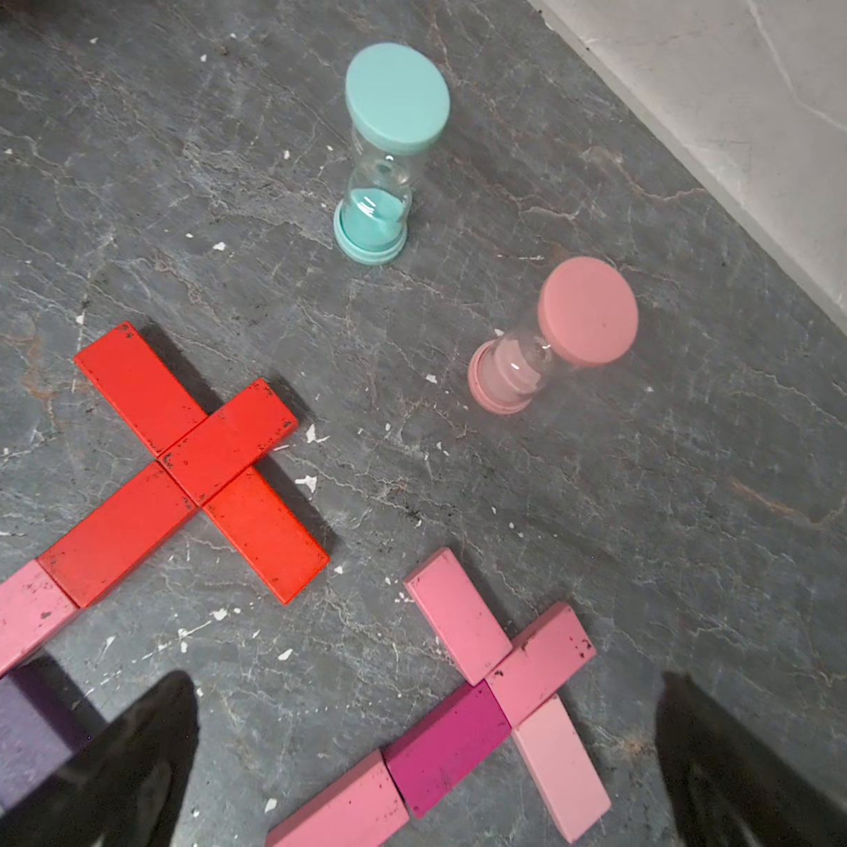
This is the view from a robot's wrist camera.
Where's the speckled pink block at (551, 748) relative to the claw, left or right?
Right.
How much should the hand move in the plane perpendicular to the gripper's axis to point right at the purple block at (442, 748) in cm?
0 centimeters right / 15 centimeters down.
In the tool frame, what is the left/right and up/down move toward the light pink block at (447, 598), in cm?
1 centimeter right / 10 centimeters down.
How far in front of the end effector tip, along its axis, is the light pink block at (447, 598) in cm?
Approx. 12 centimeters.
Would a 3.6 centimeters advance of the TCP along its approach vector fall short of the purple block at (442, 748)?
Yes.
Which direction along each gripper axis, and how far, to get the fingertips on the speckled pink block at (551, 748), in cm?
6 centimeters right / 16 centimeters down / 9 centimeters forward.
